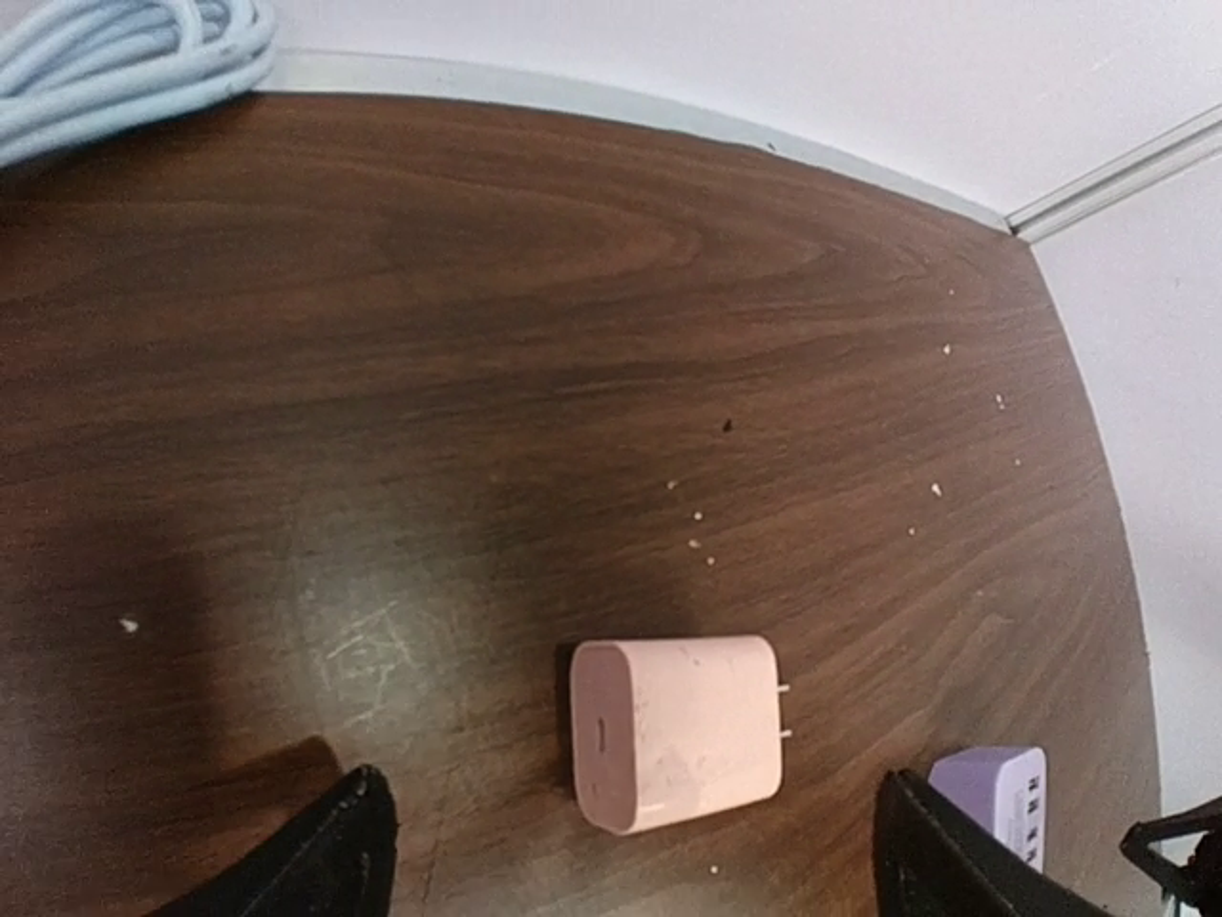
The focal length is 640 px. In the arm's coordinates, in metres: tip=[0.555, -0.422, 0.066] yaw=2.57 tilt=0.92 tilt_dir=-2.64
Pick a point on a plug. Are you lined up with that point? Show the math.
Plug: pixel (678, 730)
Going straight down, the gripper lands at: (516, 776)
Offset right in the picture ~ 0.024 m
Offset up in the picture ~ 0.012 m
Picture right, in the arm's axes = (cos(yaw), sin(yaw)) = (cos(2.57), sin(2.57)) = (-0.841, 0.541)
Picture up, in the arm's axes = (-sin(yaw), cos(yaw)) = (-0.541, -0.841)
Move = offset right * picture right + offset up * picture up = 0.024 * (-0.841, 0.541) + 0.012 * (-0.541, -0.841) = (-0.027, 0.003) m
Goal = tip + move = (0.555, -0.422) + (-0.027, 0.003) = (0.528, -0.419) m
Distance to move = sqrt((-0.027)**2 + 0.003**2) = 0.027 m
Lined up (within 0.02 m)? 0.027 >= 0.02, so no
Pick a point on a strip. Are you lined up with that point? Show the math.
Strip: pixel (993, 793)
Going straight down, the gripper lands at: (516, 776)
Offset right in the picture ~ 0.168 m
Offset up in the picture ~ -0.024 m
Picture right, in the arm's axes = (cos(yaw), sin(yaw)) = (cos(2.57), sin(2.57)) = (-0.841, 0.541)
Picture up, in the arm's axes = (-sin(yaw), cos(yaw)) = (-0.541, -0.841)
Move = offset right * picture right + offset up * picture up = 0.168 * (-0.841, 0.541) + (-0.024) * (-0.541, -0.841) = (-0.128, 0.111) m
Goal = tip + move = (0.555, -0.422) + (-0.128, 0.111) = (0.427, -0.311) m
Distance to move = sqrt((-0.128)**2 + 0.111**2) = 0.169 m
Lined up (within 0.02 m)? 0.169 >= 0.02, so no
